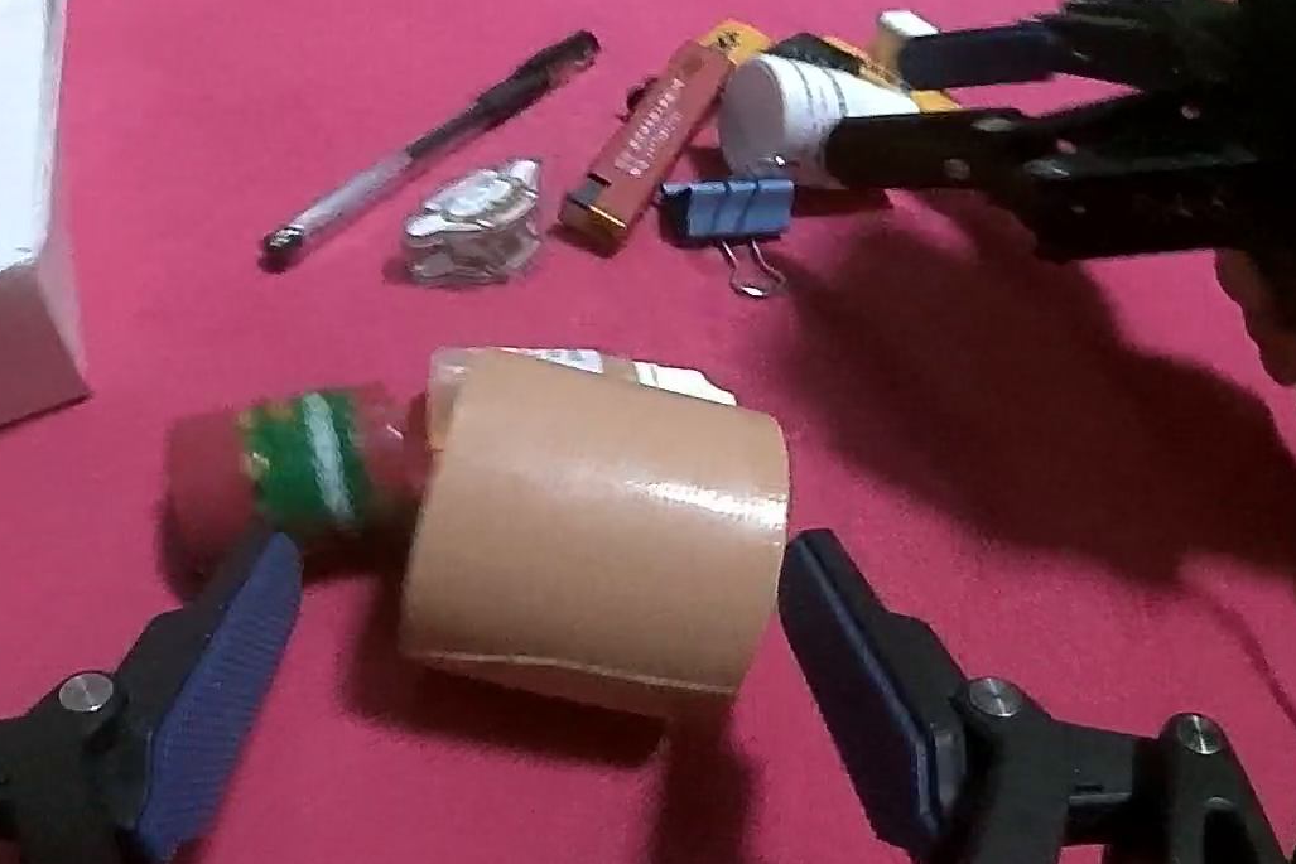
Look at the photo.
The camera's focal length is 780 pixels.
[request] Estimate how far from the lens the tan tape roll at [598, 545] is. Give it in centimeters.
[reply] It's 8.9 centimeters away.
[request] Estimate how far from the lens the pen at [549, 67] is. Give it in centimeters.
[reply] It's 24.3 centimeters away.
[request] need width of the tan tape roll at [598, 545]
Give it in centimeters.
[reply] About 4.4 centimeters across.
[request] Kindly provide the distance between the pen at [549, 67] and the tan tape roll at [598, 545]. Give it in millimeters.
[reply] Straight line: 193 millimeters.
